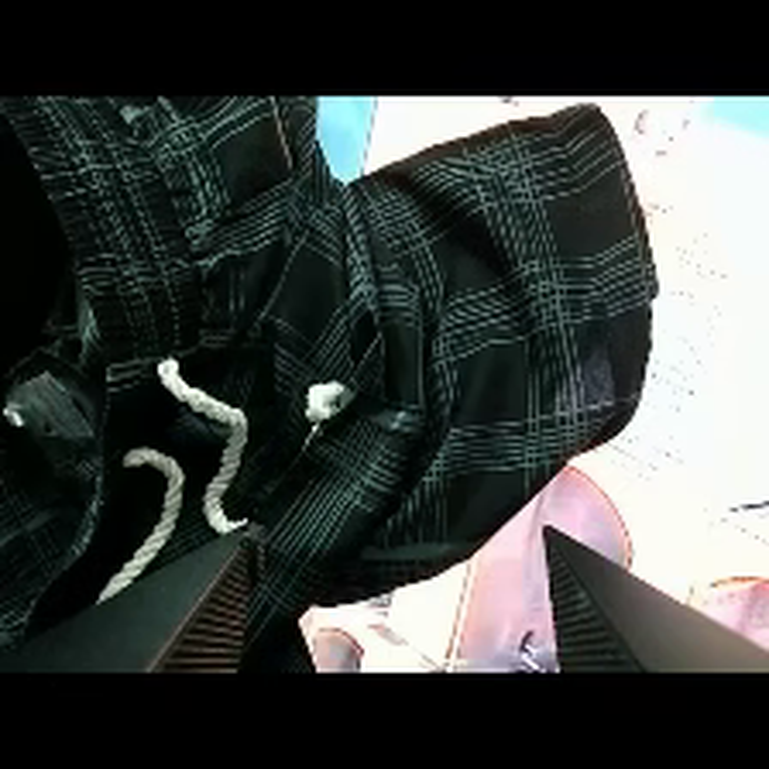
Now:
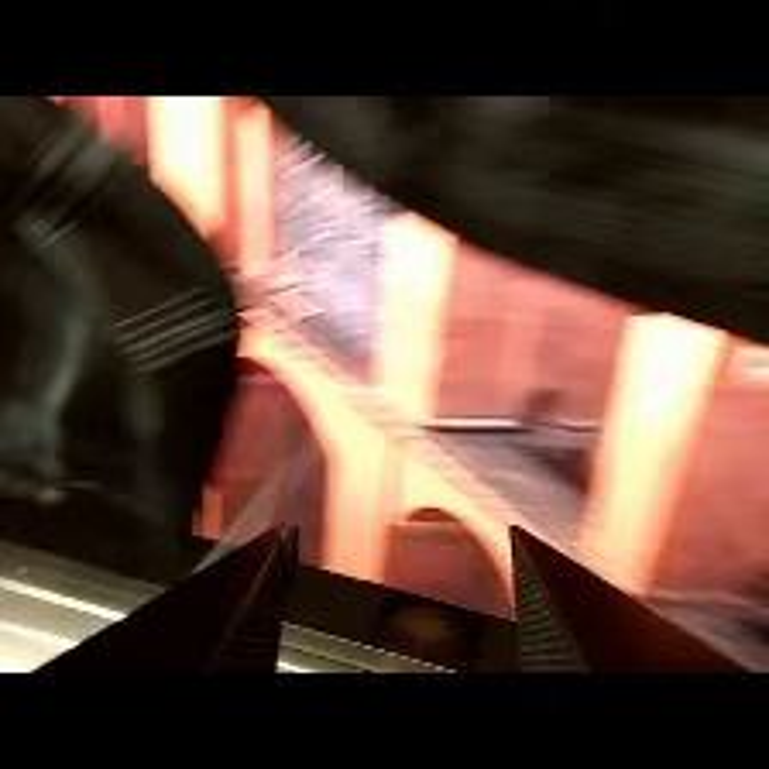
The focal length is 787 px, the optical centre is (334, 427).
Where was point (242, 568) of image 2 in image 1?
on the gripper
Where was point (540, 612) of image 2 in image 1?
on the gripper
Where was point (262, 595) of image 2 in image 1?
on the gripper
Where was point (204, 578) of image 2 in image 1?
on the gripper
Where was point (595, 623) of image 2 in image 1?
on the gripper
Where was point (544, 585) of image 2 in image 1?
on the gripper
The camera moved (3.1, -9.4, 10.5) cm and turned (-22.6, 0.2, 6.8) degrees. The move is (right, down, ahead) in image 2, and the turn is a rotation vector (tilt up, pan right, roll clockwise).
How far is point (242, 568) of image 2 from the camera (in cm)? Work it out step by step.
In image 1: it moves with the camera, so can't triangulate
Depth ~ 13.8 cm
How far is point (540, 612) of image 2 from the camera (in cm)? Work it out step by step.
In image 1: it moves with the camera, so can't triangulate
Depth ~ 13.8 cm
